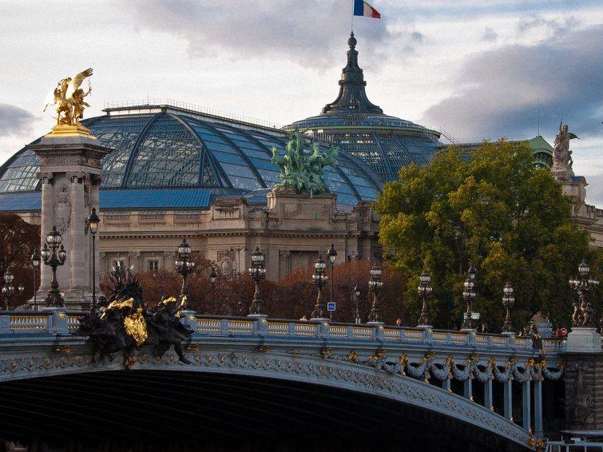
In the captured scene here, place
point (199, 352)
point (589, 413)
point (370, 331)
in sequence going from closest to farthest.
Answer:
point (199, 352), point (370, 331), point (589, 413)

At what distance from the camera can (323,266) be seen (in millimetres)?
56809

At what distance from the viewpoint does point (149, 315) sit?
42162 millimetres

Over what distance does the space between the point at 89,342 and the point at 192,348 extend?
413 centimetres

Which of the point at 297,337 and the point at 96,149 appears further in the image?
the point at 96,149

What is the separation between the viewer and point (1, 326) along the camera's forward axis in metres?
37.9

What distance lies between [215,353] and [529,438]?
1895 centimetres

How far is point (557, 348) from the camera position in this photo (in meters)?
65.3

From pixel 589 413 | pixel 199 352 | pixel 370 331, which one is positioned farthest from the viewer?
pixel 589 413

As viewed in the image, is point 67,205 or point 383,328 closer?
point 383,328

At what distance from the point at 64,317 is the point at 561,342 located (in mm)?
30409

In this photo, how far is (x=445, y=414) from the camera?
182ft

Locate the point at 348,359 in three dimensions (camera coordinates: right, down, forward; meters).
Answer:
(1.44, 4.07, 51.67)

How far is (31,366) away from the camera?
129 ft

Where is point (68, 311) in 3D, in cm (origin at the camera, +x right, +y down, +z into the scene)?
(-566, 206, 4129)

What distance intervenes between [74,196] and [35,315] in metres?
33.5

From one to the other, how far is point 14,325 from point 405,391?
18.4 meters

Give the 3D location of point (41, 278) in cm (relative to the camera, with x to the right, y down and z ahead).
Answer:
(-1128, 227, 7369)

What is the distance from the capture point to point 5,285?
2759 inches

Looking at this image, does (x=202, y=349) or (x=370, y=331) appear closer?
(x=202, y=349)

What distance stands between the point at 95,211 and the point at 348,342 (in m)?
9.14

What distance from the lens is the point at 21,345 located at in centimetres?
3833

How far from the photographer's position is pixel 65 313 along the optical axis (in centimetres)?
4022
